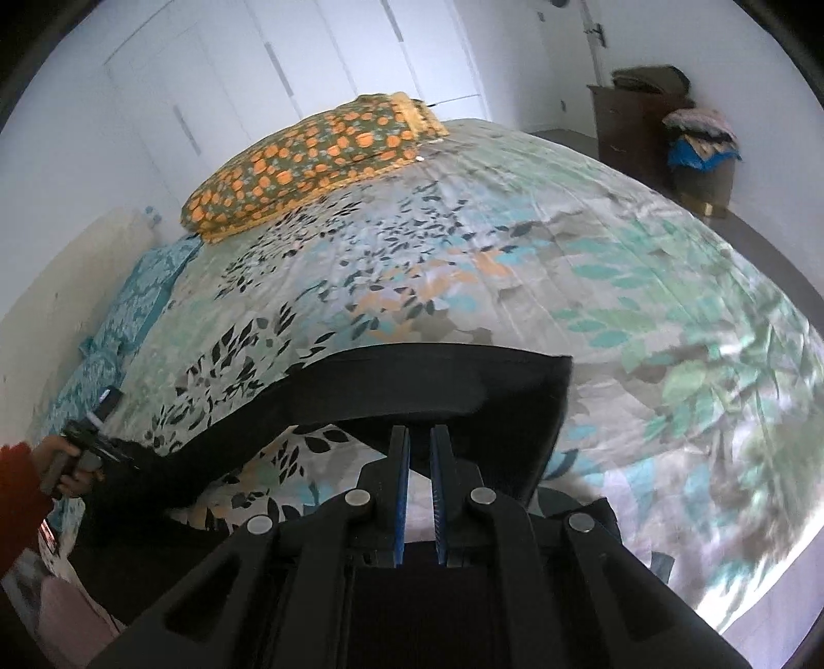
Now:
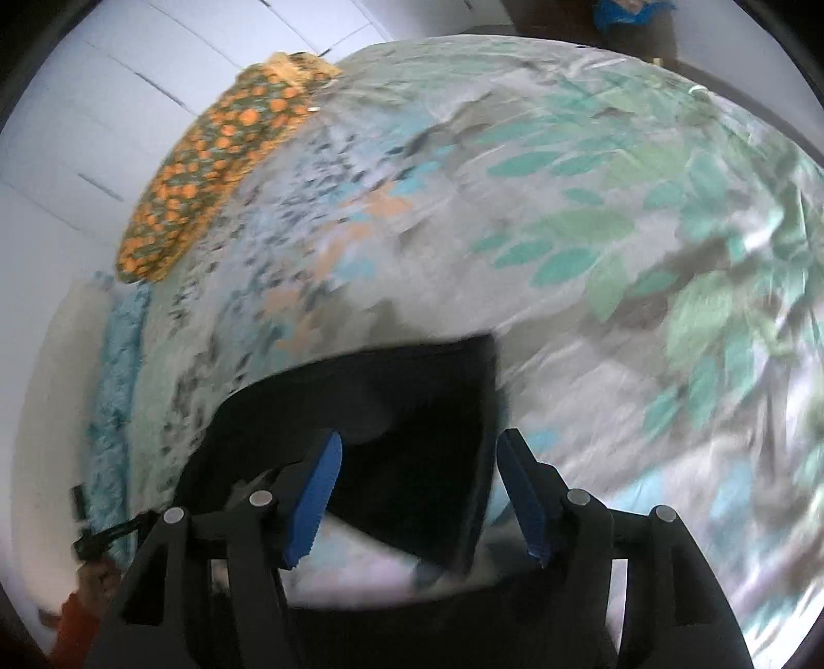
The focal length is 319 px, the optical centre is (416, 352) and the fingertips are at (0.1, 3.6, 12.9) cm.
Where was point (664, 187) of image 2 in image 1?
[679, 309]
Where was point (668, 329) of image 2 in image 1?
[664, 384]
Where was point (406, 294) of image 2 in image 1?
[500, 330]
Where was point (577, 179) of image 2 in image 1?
[627, 291]
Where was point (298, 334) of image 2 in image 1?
[397, 331]
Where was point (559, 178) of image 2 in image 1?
[616, 288]
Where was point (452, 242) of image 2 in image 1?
[539, 307]
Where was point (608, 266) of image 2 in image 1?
[635, 345]
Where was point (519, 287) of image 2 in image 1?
[581, 345]
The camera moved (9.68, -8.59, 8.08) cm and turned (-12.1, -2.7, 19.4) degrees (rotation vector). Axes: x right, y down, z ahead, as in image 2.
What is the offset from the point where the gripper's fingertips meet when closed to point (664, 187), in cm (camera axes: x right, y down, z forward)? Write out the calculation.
Match in image 1: (679, 309)
Lens distortion: too large to triangulate
Depth ≈ 15.4 cm
Right of the camera ≈ 18.1 cm
Down from the camera ≈ -12.0 cm
From the fingertips = (right, down, depth) - fingertips = (18.1, -12.0, 15.4) - (0.1, 3.6, 12.9) = (18.0, -15.6, 2.5) cm
Would the fingertips close on that exact spot? no
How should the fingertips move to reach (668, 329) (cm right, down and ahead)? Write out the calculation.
Match in image 1: (664, 384)
Lens distortion: too large to triangulate
Depth ≈ 13.6 cm
Right of the camera ≈ 14.1 cm
Down from the camera ≈ -1.3 cm
From the fingertips = (right, down, depth) - fingertips = (14.1, -1.3, 13.6) - (0.1, 3.6, 12.9) = (14.0, -4.9, 0.7) cm
Would the fingertips close on that exact spot? no
